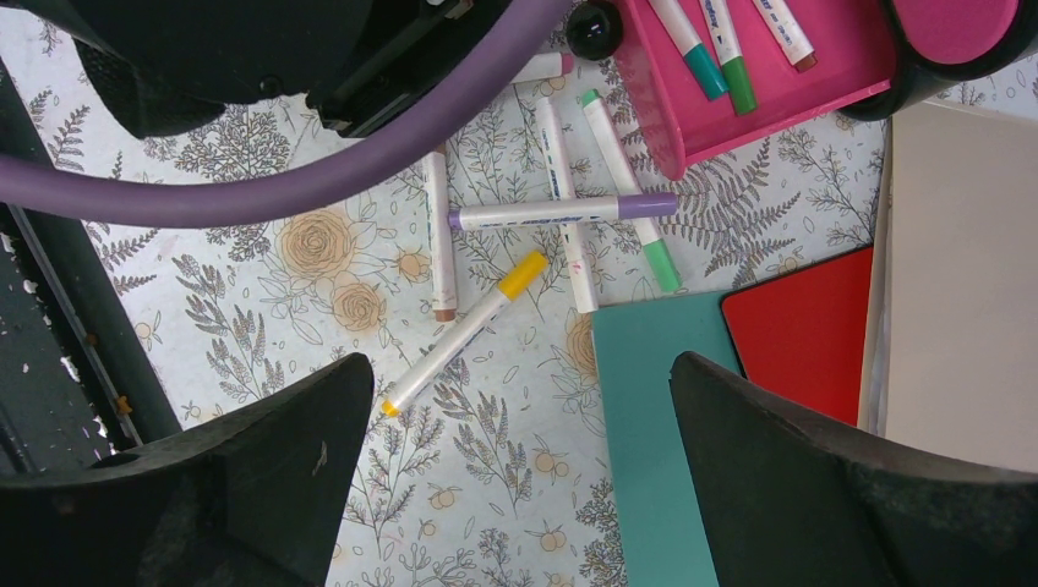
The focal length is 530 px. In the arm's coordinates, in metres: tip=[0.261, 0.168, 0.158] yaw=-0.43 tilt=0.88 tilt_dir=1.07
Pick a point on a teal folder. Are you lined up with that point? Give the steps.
Teal folder: pixel (643, 333)
Where the gripper would land if lowered straight down: (499, 332)
Error right in the picture ≈ 0.084 m
Error up in the picture ≈ 0.000 m
Picture right, in the arm's axes = (cos(yaw), sin(yaw)) = (cos(-0.43), sin(-0.43)) = (0.909, -0.417)
Picture up, in the arm's axes = (-sin(yaw), cos(yaw)) = (0.417, 0.909)
Move = error right × picture right + error up × picture up = 0.084 × (0.909, -0.417) + 0.000 × (0.417, 0.909) = (0.076, -0.035) m
New position = tip + move = (0.261, 0.168) + (0.076, -0.035) = (0.337, 0.133) m
Length of the move = √(0.076² + (-0.035)²) = 0.084 m
Lined up (within 0.02 m)? 0.084 ≥ 0.02, so no
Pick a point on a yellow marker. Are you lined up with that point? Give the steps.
Yellow marker: pixel (452, 343)
Where the gripper would land if lowered straight down: (499, 332)
Error right in the picture ≈ -0.027 m
Error up in the picture ≈ -0.004 m
Picture right, in the arm's axes = (cos(yaw), sin(yaw)) = (cos(-0.43), sin(-0.43)) = (0.909, -0.417)
Picture up, in the arm's axes = (-sin(yaw), cos(yaw)) = (0.417, 0.909)
Move = error right × picture right + error up × picture up = -0.027 × (0.909, -0.417) + (-0.004) × (0.417, 0.909) = (-0.026, 0.008) m
New position = tip + move = (0.261, 0.168) + (-0.026, 0.008) = (0.235, 0.176) m
Length of the move = √((-0.026)² + 0.008²) = 0.027 m
Lined up (within 0.02 m)? 0.027 ≥ 0.02, so no
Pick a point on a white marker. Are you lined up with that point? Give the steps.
White marker: pixel (556, 159)
Where the gripper would land if lowered straight down: (499, 332)
Error right in the picture ≈ 0.031 m
Error up in the picture ≈ 0.098 m
Picture right, in the arm's axes = (cos(yaw), sin(yaw)) = (cos(-0.43), sin(-0.43)) = (0.909, -0.417)
Picture up, in the arm's axes = (-sin(yaw), cos(yaw)) = (0.417, 0.909)
Move = error right × picture right + error up × picture up = 0.031 × (0.909, -0.417) + 0.098 × (0.417, 0.909) = (0.069, 0.076) m
New position = tip + move = (0.261, 0.168) + (0.069, 0.076) = (0.330, 0.244) m
Length of the move = √(0.069² + 0.076²) = 0.103 m
Lined up (within 0.02 m)? 0.103 ≥ 0.02, so no
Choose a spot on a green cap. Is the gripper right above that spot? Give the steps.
Green cap: pixel (744, 100)
Where the gripper would land if lowered straight down: (499, 332)
Error right in the picture ≈ 0.137 m
Error up in the picture ≈ 0.131 m
Picture right, in the arm's axes = (cos(yaw), sin(yaw)) = (cos(-0.43), sin(-0.43)) = (0.909, -0.417)
Picture up, in the arm's axes = (-sin(yaw), cos(yaw)) = (0.417, 0.909)
Move = error right × picture right + error up × picture up = 0.137 × (0.909, -0.417) + 0.131 × (0.417, 0.909) = (0.179, 0.062) m
New position = tip + move = (0.261, 0.168) + (0.179, 0.062) = (0.440, 0.230) m
Length of the move = √(0.179² + 0.062²) = 0.189 m
Lined up (within 0.02 m)? 0.189 ≥ 0.02, so no
